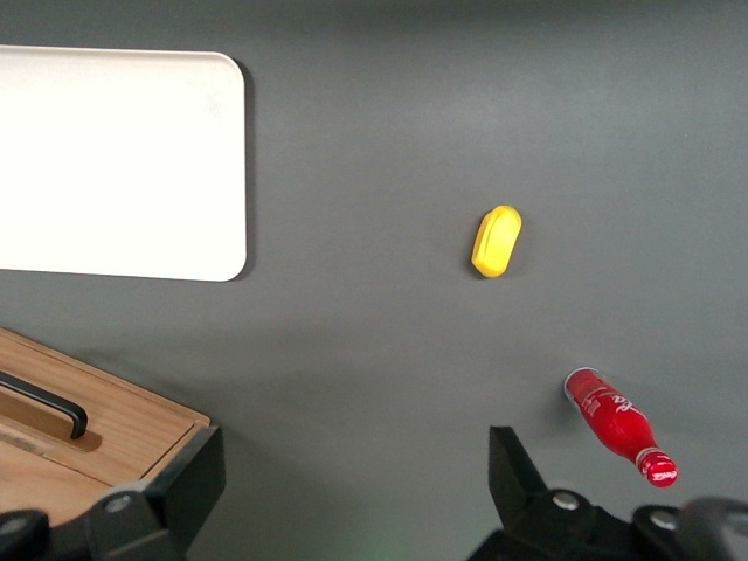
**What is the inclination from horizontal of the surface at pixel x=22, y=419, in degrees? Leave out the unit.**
87

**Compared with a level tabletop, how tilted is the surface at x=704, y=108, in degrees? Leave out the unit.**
0

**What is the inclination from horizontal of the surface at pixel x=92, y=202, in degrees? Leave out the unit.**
0

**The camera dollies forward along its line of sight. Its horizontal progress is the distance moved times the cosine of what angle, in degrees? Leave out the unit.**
79

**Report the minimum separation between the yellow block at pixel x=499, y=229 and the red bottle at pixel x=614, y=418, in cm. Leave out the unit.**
16

